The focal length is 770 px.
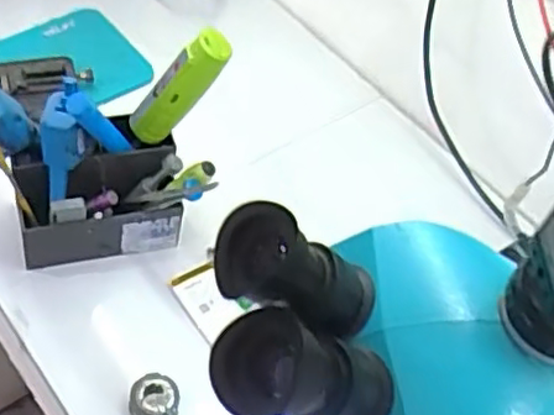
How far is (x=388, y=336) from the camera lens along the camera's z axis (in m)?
0.378

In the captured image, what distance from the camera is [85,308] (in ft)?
2.168

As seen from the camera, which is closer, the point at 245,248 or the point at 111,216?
the point at 245,248

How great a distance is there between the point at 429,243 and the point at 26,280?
39.8cm

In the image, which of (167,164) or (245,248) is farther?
(167,164)

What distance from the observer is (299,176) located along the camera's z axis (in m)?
0.872

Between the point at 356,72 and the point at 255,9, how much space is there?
5.88 inches

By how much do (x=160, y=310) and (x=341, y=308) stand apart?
32.8cm

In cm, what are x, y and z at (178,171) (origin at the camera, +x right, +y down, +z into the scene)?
(-8.4, -3.1, 65.7)

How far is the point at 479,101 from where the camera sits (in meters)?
0.843

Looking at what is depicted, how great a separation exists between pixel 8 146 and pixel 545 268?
16.57 inches

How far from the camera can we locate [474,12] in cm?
78.4

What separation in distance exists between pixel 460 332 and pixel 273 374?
0.315 ft

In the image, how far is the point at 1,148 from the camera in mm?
597

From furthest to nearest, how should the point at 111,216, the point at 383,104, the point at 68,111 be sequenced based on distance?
the point at 383,104, the point at 111,216, the point at 68,111

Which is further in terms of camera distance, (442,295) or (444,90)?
(444,90)

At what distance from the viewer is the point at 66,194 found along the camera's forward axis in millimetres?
629

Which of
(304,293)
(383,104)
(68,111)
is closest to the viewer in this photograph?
(304,293)

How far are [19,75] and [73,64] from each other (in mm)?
58

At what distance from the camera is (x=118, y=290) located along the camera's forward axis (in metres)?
0.675

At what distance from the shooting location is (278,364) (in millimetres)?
334

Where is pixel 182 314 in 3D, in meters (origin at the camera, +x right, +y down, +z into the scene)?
(-0.083, 0.094, 0.677)

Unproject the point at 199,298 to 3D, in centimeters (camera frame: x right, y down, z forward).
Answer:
(-6.9, 8.0, 68.3)
